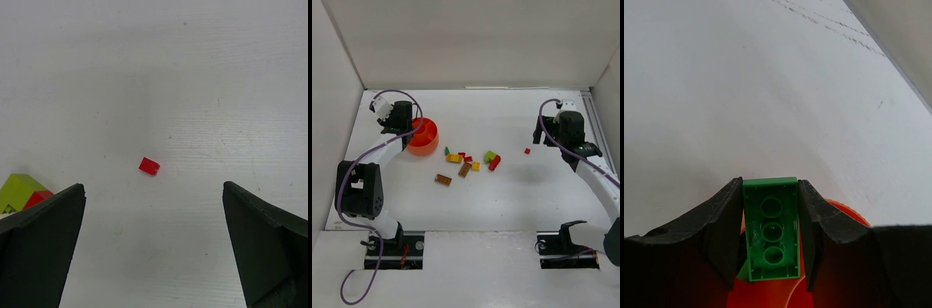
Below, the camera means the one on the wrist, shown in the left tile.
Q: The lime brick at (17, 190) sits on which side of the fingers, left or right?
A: Left
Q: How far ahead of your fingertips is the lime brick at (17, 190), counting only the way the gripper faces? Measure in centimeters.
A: 8.2 cm
